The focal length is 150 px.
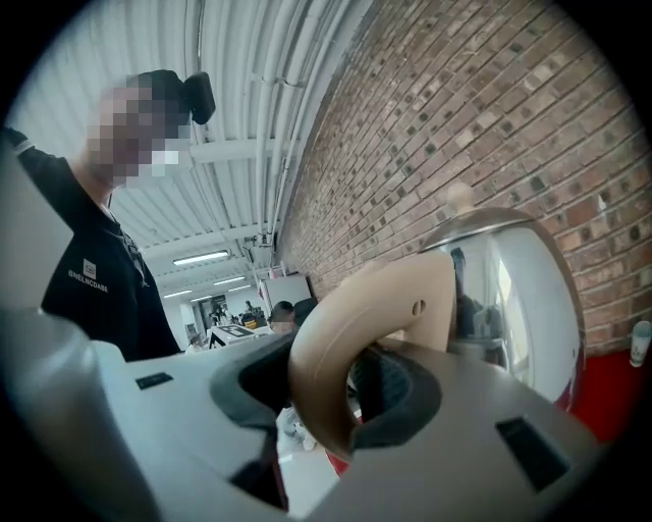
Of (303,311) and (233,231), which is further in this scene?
(233,231)

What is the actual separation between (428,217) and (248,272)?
148.05 inches

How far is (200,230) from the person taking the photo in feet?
7.983

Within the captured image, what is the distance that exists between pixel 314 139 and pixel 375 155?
2.520 ft

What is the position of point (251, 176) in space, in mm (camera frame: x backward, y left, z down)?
(-1822, 1012, -1092)

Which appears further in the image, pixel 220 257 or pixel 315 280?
pixel 220 257

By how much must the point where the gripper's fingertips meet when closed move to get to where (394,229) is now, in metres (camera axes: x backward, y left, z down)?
(-0.581, -0.333, -0.185)

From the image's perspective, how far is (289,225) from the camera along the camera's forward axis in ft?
7.575

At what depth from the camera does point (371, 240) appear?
0.844 m

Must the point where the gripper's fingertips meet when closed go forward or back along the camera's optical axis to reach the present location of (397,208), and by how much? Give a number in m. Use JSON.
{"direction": "forward", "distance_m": 0.539}

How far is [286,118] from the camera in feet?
3.028

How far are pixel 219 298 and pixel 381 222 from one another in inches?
161.66

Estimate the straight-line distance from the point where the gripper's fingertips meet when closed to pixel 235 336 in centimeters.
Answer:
17.2

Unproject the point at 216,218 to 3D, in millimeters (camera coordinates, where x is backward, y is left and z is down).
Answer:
(-2318, 1914, -681)

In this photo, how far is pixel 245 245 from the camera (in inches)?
122.61

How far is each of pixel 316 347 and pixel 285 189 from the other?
6.650 feet

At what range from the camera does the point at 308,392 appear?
2.78 inches

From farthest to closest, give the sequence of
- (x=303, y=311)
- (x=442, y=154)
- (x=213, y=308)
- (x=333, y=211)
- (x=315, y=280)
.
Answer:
(x=213, y=308) > (x=315, y=280) > (x=303, y=311) > (x=333, y=211) > (x=442, y=154)

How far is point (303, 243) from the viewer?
75.05 inches

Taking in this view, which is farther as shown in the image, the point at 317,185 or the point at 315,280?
the point at 315,280

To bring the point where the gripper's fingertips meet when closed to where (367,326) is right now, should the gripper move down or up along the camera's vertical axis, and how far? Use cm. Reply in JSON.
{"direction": "up", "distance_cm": 1.9}

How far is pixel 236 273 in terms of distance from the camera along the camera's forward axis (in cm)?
340.6

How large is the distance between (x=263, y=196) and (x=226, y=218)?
47.34 inches

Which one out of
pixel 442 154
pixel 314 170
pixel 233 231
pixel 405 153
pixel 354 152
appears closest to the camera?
pixel 442 154

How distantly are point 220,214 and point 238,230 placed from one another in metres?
0.622

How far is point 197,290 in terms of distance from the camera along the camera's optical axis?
296.1 centimetres

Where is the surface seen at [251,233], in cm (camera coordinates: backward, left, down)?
(-299.6, 155.8, -49.2)
